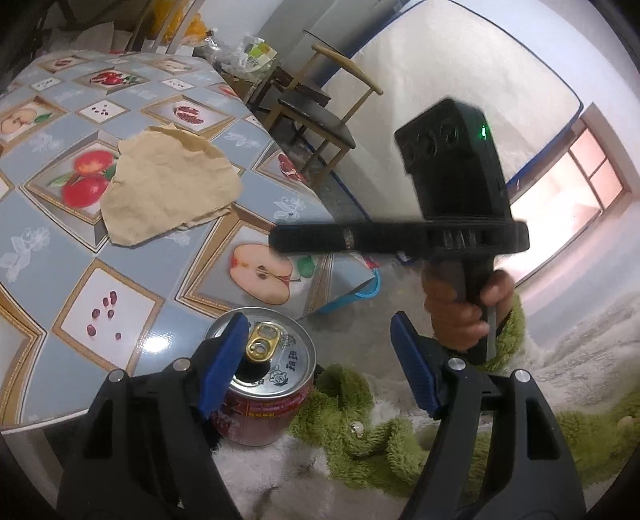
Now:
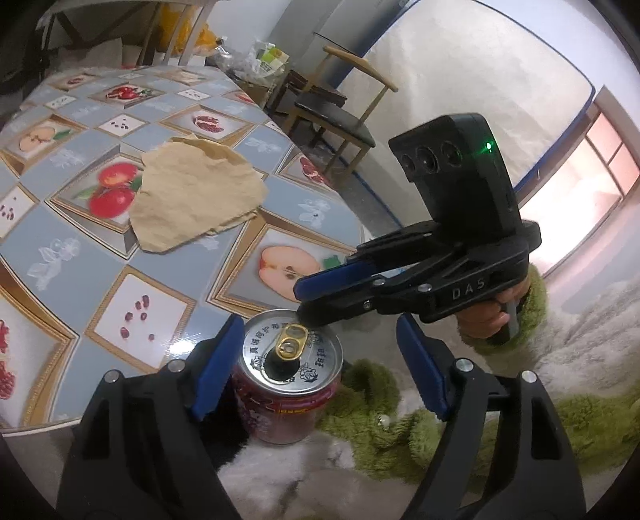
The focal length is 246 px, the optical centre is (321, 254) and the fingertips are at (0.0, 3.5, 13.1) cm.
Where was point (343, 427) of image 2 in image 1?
[316, 433]
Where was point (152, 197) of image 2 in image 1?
[126, 187]
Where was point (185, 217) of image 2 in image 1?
[157, 209]
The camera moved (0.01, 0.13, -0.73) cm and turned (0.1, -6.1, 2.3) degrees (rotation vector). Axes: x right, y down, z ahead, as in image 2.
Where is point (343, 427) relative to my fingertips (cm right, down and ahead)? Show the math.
Match in image 1: (316, 433)
Lens distortion: too large to triangulate
Depth ≈ 15.9 cm
Right of the camera ≈ 1.8 cm
Down from the camera ≈ 13.7 cm
Offset = (right, down, depth) - fingertips = (1.8, 13.7, 15.9) - (0.0, 3.5, 13.1) = (1.8, 10.2, 2.8) cm
Between the fingers? no
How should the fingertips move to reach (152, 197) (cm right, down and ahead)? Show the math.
Match in image 1: (126, 187)
Lens distortion: too large to triangulate
Depth ≈ 17.0 cm
Right of the camera ≈ -14.4 cm
Down from the camera ≈ -4.9 cm
Offset = (right, down, depth) - fingertips = (-14.4, -4.9, 17.0) - (0.0, 3.5, 13.1) = (-14.4, -8.4, 3.9) cm
Between the fingers? no
